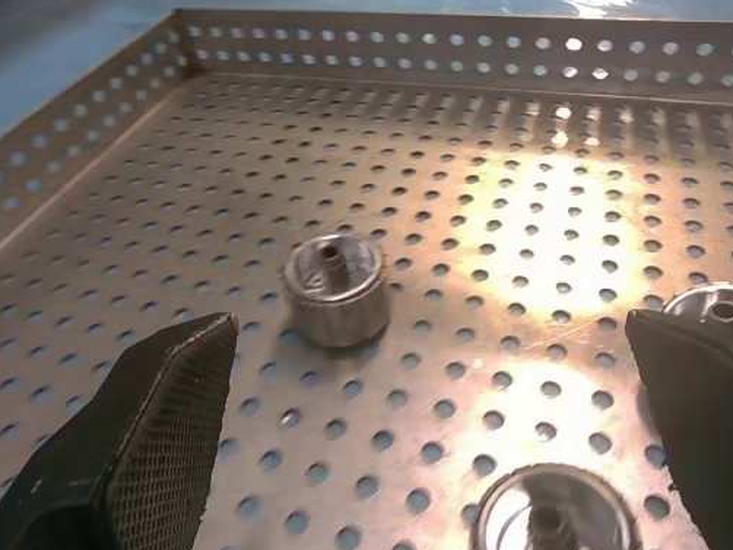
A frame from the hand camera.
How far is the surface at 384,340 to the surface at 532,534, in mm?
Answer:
about 86 mm
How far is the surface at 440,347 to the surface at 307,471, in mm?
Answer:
about 63 mm
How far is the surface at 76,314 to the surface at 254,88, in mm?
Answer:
about 195 mm
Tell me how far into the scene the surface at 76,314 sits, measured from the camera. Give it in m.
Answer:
about 0.237 m
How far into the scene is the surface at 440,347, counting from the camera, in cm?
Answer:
about 20.3 cm
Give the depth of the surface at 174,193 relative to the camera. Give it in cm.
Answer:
about 28.9 cm
